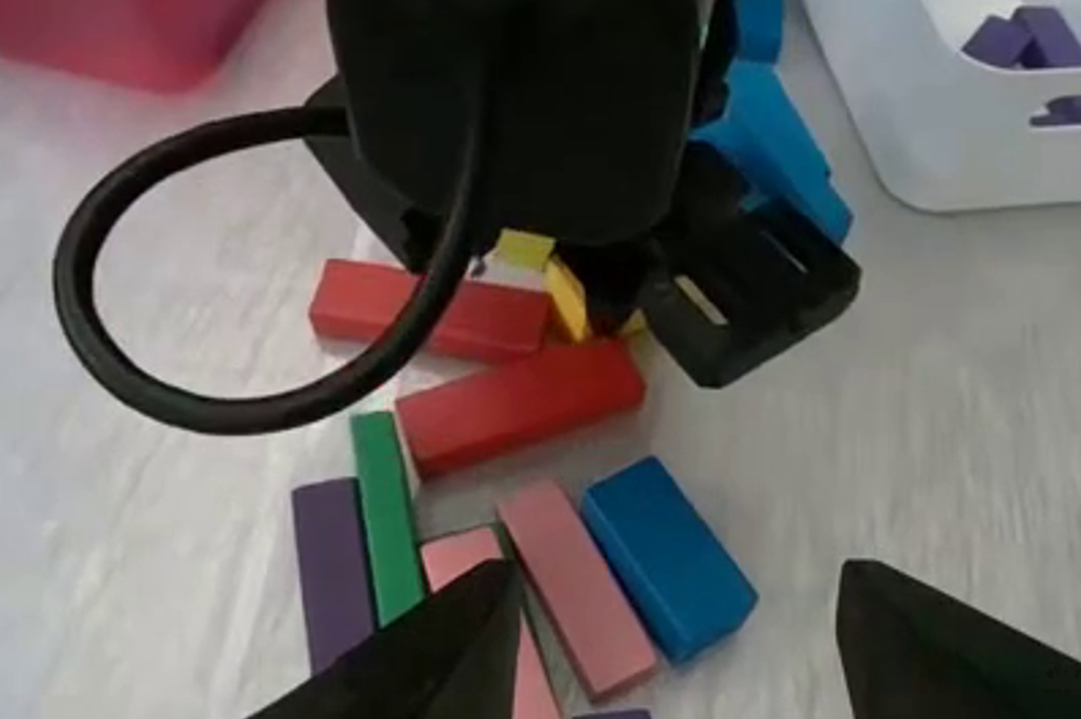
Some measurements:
> Looking from the camera, on which side of the green block at pixel x=390, y=516 would you fail to find the pink block at pixel x=575, y=586, right or left? Format: JSON
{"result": "left"}
> Swiping on a touchscreen showing this image from the green block at pixel x=390, y=516 straight over to the blue block at pixel x=665, y=554, would the swipe go right or left? Format: JSON
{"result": "right"}
